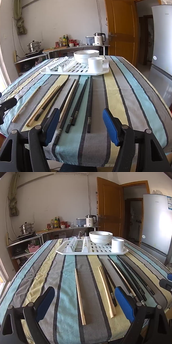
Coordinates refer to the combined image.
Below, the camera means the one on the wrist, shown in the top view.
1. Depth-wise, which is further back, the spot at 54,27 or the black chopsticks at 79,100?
the spot at 54,27
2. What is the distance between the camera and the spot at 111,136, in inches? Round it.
3 in
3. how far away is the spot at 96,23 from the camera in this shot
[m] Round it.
1.54 m
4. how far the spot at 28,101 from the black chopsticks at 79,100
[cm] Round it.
18 cm
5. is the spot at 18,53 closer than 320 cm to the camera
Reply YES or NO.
YES
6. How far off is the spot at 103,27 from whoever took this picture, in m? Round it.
1.62 m
